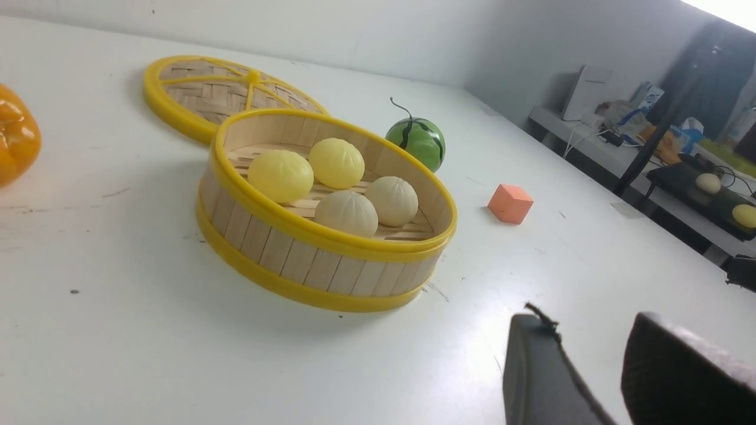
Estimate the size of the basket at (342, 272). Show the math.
Actual span ≈ 19.9 cm
Edge pixels: (207, 165), (437, 259)
Span in pixels = √((437 − 207)² + (259 − 165)²) = 248 px
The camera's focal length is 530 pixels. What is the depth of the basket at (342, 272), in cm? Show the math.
Distance from the camera = focal length × actual span ÷ span in pixels = 530 × 19.9 ÷ 248 = 42.5 cm
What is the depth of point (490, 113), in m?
1.12
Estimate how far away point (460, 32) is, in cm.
109.9
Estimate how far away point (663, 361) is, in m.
0.10
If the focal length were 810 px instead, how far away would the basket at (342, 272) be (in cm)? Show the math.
Distance from the camera = focal length × actual span ÷ span in pixels = 810 × 19.9 ÷ 248 = 65.0 cm
